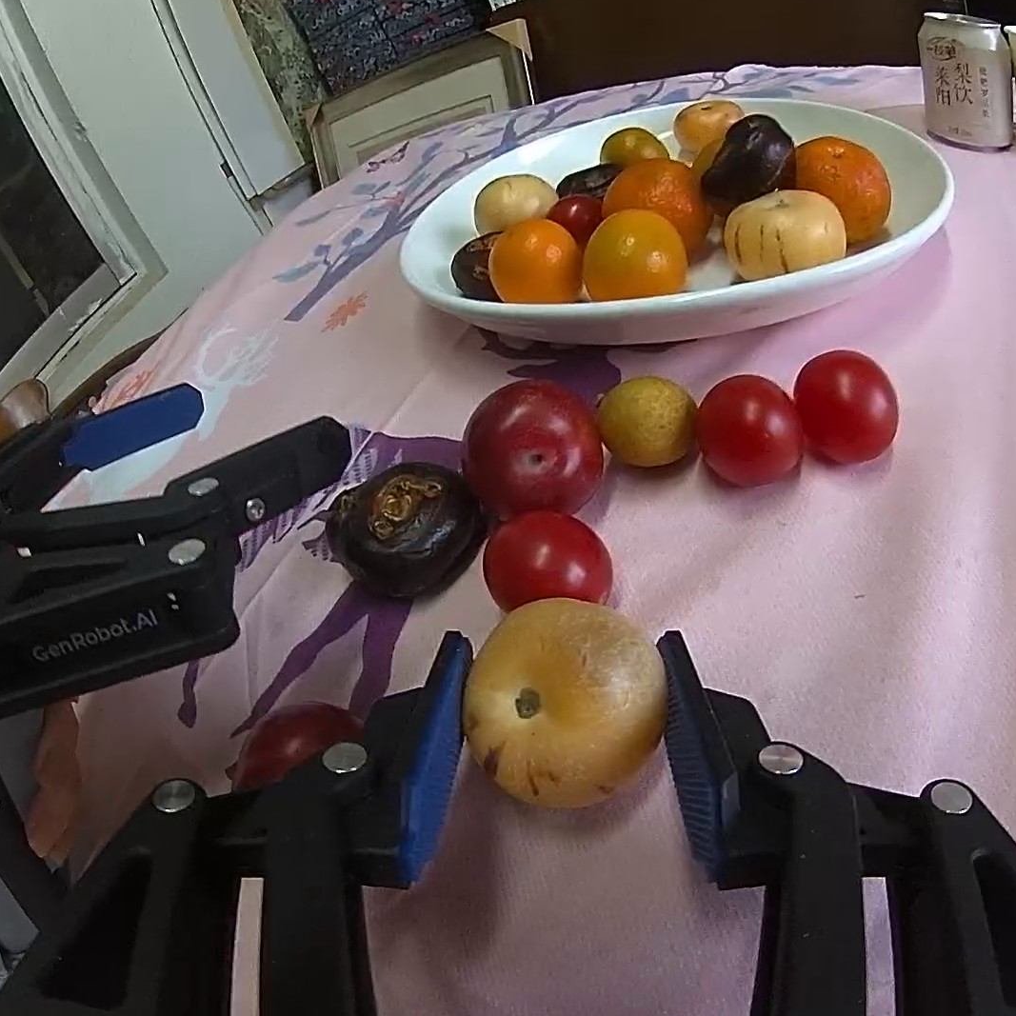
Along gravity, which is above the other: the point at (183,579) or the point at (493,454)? point at (183,579)
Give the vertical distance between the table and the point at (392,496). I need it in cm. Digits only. 2.0
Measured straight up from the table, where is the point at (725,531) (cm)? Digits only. 0.0
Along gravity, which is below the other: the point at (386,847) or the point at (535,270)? point at (535,270)
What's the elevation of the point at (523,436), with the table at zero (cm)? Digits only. 3.0
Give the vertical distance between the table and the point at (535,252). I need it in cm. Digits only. 3.9
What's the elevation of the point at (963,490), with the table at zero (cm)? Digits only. 0.0
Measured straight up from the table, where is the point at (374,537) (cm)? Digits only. 1.9
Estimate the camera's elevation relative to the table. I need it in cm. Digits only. 12.4
